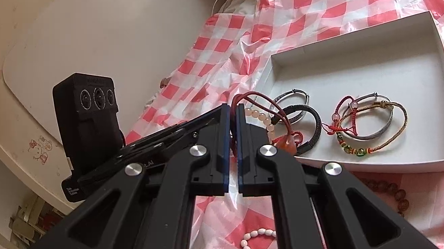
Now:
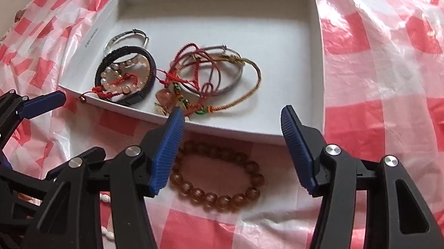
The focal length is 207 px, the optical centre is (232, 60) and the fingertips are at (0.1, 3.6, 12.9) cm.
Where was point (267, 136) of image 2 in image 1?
[415, 165]
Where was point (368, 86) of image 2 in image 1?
out of view
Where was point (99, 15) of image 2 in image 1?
[257, 80]
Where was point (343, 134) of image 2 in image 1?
out of view
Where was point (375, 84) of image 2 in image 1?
out of view
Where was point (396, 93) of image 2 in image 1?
out of view
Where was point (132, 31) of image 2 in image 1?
[292, 91]
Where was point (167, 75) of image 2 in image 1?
[330, 127]
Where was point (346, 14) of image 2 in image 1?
out of view
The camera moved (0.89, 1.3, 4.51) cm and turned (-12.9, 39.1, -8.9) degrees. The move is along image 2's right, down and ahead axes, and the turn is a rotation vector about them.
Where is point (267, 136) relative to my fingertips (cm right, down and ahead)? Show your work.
In image 1: (415, 165)
Lens distortion: too large to triangulate
Estimated depth ≈ 13.7 cm
Right of the camera ≈ 2.4 cm
Down from the camera ≈ 5.3 cm
Offset = (right, down, depth) - fingertips = (2.4, 5.3, 13.7) - (0.1, 3.6, 12.9) = (2.3, 1.7, 0.8) cm
Between the fingers? no
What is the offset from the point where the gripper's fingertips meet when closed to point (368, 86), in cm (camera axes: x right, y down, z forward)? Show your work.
In image 1: out of view, so can't triangulate
Estimated depth ≈ 15.5 cm
Right of the camera ≈ 12.1 cm
Down from the camera ≈ 2.3 cm
Offset = (right, down, depth) - fingertips = (12.1, 2.3, 15.5) - (0.1, 3.6, 12.9) = (12.0, -1.3, 2.6) cm
Between the fingers? no
